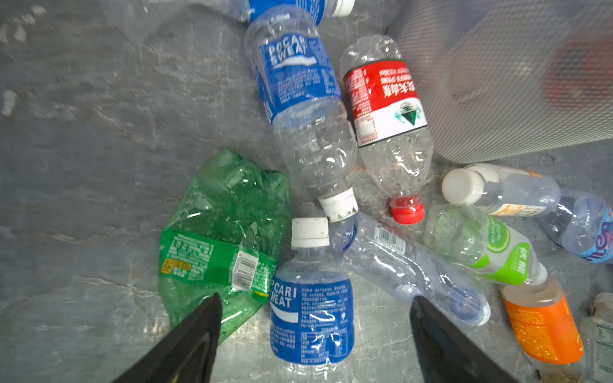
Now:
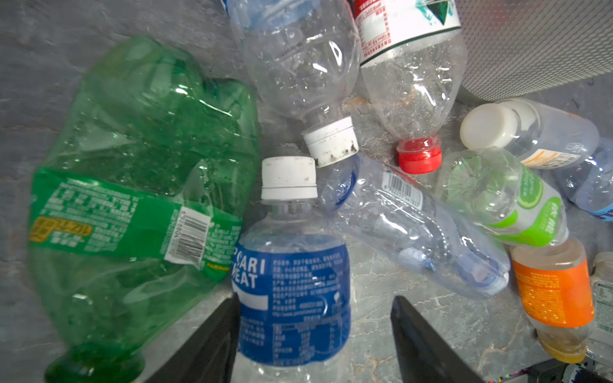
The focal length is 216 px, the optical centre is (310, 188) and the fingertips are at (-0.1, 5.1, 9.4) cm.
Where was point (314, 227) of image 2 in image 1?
[326, 266]
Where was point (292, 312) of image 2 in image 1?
[314, 324]
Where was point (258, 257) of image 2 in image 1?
[291, 286]
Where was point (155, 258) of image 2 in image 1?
[225, 285]
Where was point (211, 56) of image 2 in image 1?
[257, 147]
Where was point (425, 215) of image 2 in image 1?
[408, 258]
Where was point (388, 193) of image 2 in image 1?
[379, 242]
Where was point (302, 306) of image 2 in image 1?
[320, 321]
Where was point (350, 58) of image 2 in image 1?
[350, 152]
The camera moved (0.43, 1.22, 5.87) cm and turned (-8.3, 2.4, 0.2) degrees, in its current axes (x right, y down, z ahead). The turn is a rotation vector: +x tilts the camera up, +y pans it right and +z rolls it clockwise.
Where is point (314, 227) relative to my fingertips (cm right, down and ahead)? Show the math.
In image 1: (326, 266)
Lens distortion: small
With the camera's turn undone = (326, 266) rotated by (8.3, -2.4, -0.2) degrees = (317, 232)
Disparity in y = 232 - 227 = 5 px, too small to triangulate
Estimated depth ≈ 11.3 cm
Right of the camera = (x - centre x) * depth / focal length = (314 - 310) * 11.3 / 216 = 0.2 cm
Down from the camera = (y - centre y) * depth / focal length = (227 - 188) * 11.3 / 216 = 2.0 cm
From the fingertips = (right, down, depth) - fingertips = (0.2, 2.0, 11.3) - (-0.1, 5.1, 9.4) = (0.3, -3.1, 1.9) cm
If I closed now, would that point be between the fingertips? no
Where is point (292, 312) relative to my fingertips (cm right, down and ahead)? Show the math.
In image 1: (314, 324)
Lens distortion: small, but non-square pixels can throw off triangulation
Estimated depth ≈ 9.3 cm
Right of the camera ≈ -0.8 cm
Down from the camera ≈ 5.0 cm
From the fingertips = (right, down, depth) - fingertips = (-0.8, 5.0, 9.3) - (-0.1, 5.1, 9.4) = (-0.7, -0.1, -0.1) cm
If I closed now, would that point be between the fingertips? yes
